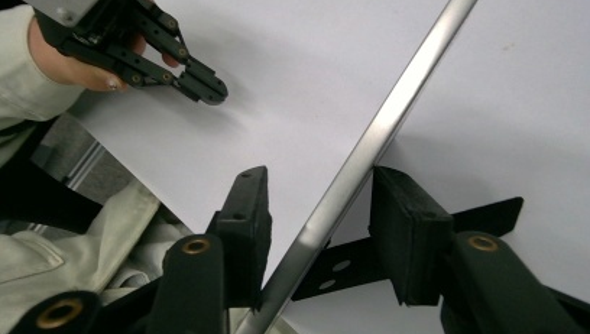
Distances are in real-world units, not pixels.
From the point at (38, 32) to the point at (221, 240) it is 329mm.
The z-distance from the camera to the point at (38, 32) is 280mm.
Measured point to point, the point at (67, 64) and the point at (363, 239) are 294mm apart.
